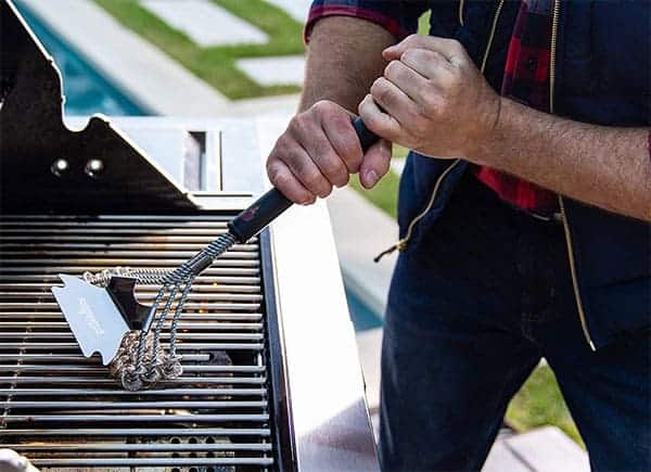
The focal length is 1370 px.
Input: Please determine how far apart the grill brush at (140, 323) and the point at (496, 394) are. [feet] Round it.
Output: 2 feet
Input: How far off is the grill brush at (140, 323) from whoever took this picture? [feet] Round it.
Output: 5 feet
Input: How far into the scene is the point at (279, 234), counting from the camera? [feet] Round it.
Output: 5 feet
Input: What's the depth to the point at (496, 394)? [feet] Round it.
Output: 6 feet
Input: Find the distance between the point at (648, 381) and the camera. [feet] Round it.
Output: 5 feet
Input: Say the depth of the point at (634, 303). [feet] Round it.
Output: 5 feet
